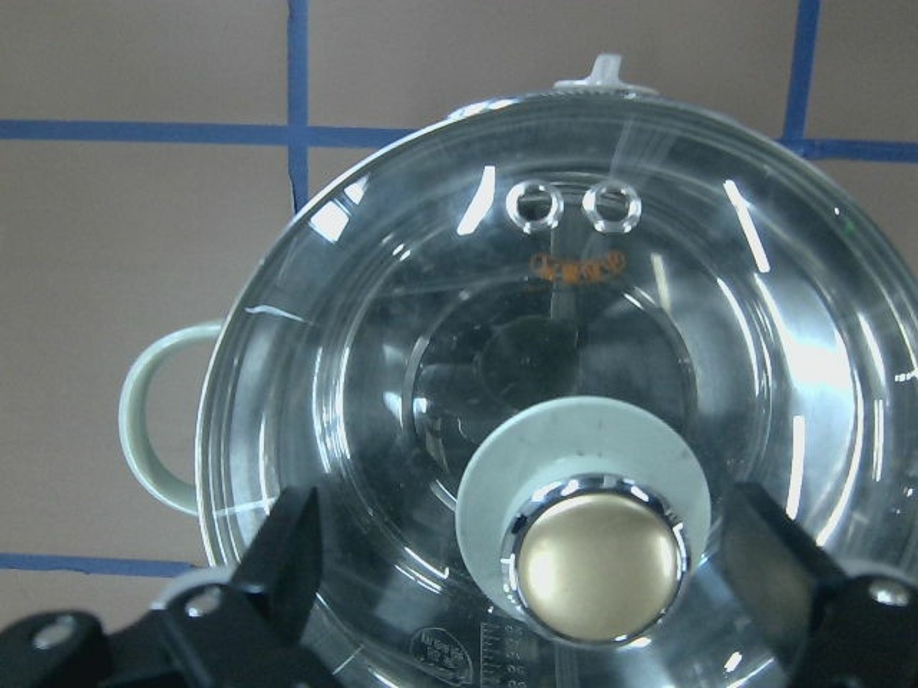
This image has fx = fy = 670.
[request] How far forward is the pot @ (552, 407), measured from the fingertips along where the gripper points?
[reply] The pot @ (552, 407): 2.1cm.
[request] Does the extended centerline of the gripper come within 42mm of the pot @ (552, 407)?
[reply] Yes
